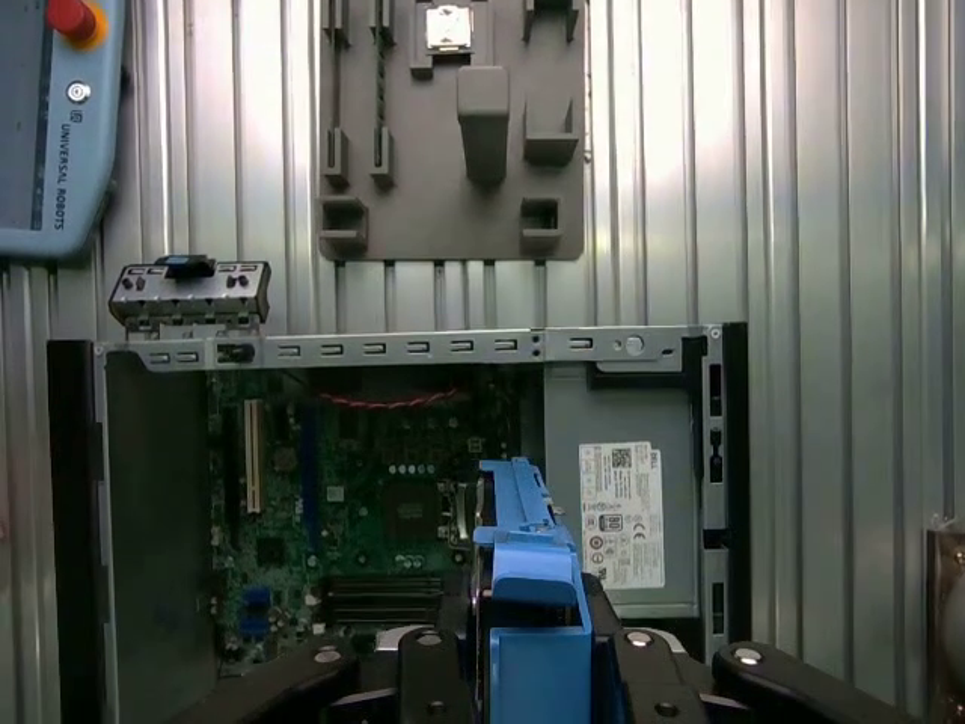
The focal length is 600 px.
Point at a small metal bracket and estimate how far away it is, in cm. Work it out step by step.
Position in the image: (187, 291)
Endpoints: (110, 297), (266, 297)
Span in pixels = 266 − 110 = 156 px
Real span ≈ 9.1 cm
Distance from the camera = focal length × real span / span in pixels = 600 × 9.1 / 156 = 35.0 cm
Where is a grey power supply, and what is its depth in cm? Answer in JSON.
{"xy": [621, 513], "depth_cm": 31.3}
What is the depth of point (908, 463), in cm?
46.4
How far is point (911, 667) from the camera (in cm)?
46.6
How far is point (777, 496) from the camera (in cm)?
46.8
